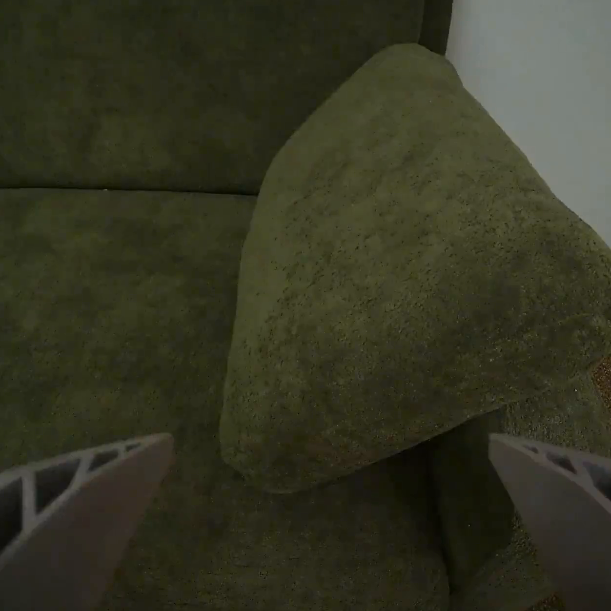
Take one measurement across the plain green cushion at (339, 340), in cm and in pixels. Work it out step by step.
Actual size ≈ 28.9 cm
Edge pixels: (221, 443), (535, 170)
Apparent size = sqrt((535 - 221)^2 + (443 - 170)^2) = 416 px
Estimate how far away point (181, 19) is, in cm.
59.8
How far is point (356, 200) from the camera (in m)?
0.351
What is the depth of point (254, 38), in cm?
60.9
